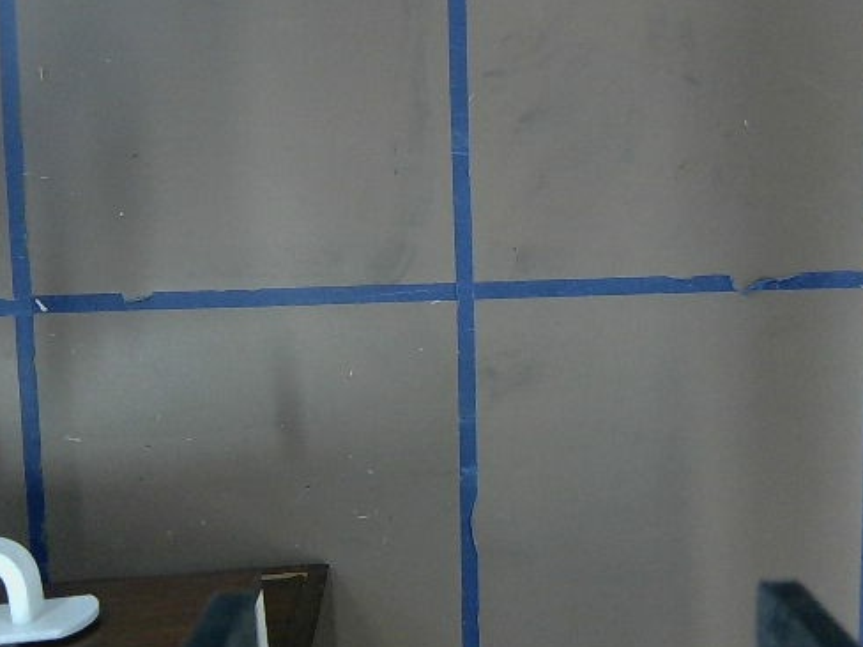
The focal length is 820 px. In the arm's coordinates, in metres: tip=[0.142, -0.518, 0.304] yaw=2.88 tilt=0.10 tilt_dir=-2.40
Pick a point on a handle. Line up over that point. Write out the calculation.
Handle: pixel (6, 559)
Spot straight below the gripper: (439, 397)
Offset right in the picture ~ -0.185 m
Offset up in the picture ~ -0.045 m
Picture right, in the arm's axes = (cos(yaw), sin(yaw)) = (cos(2.88), sin(2.88)) = (-0.966, 0.259)
Picture up, in the arm's axes = (-sin(yaw), cos(yaw)) = (-0.259, -0.966)
Move = offset right * picture right + offset up * picture up = -0.185 * (-0.966, 0.259) + (-0.045) * (-0.259, -0.966) = (0.190, -0.004) m
Target = tip + move = (0.142, -0.518) + (0.190, -0.004) = (0.332, -0.522) m
Length of the move = sqrt(0.190**2 + (-0.004)**2) = 0.190 m
Lined up to begin with (within 0.02 m)? 0.190 >= 0.02, so no
